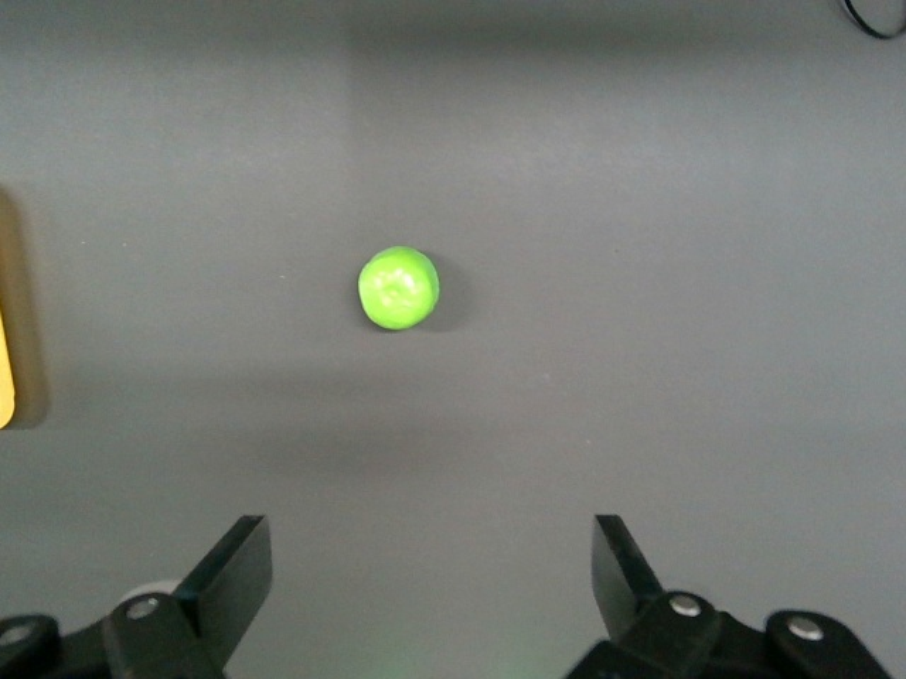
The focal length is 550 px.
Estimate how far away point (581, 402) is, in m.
0.583
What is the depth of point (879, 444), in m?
0.587
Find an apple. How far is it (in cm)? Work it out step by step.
Position in the image: (399, 287)
Endpoints: (380, 252), (416, 324)
Size in pixels = √((416 - 380)² + (324 - 252)²) = 80 px
Physical size ≈ 7.4 cm
Distance = focal length · physical size / size in pixels = 550 · 7.4 / 80 = 50.9 cm
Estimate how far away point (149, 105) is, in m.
0.527
